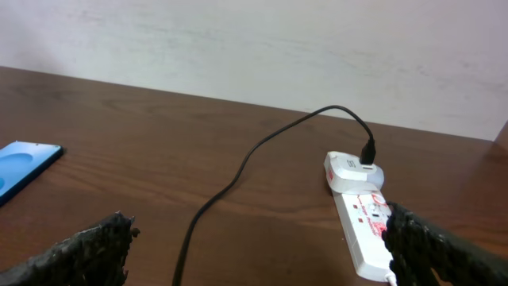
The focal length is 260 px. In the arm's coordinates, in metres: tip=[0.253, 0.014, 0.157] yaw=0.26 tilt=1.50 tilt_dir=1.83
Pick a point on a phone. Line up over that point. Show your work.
Phone: at (27, 158)
Where the gripper would land: below the image
Gap right in the image ≈ -0.295 m
Gap up in the image ≈ 0.225 m
Image right, in the arm's axes = (cos(yaw), sin(yaw)) = (cos(0.26), sin(0.26)) = (0.966, 0.257)
Image up, in the arm's axes = (-sin(yaw), cos(yaw)) = (-0.257, 0.966)
Move = gap right × image right + gap up × image up = -0.295 × (0.966, 0.257) + 0.225 × (-0.257, 0.966) = (-0.343, 0.142) m
New position = tip + move = (0.253, 0.014) + (-0.343, 0.142) = (-0.090, 0.156) m
Length of the move = √((-0.343)² + 0.142²) = 0.371 m
Lined up to begin with (within 0.02 m)? 0.371 ≥ 0.02, so no
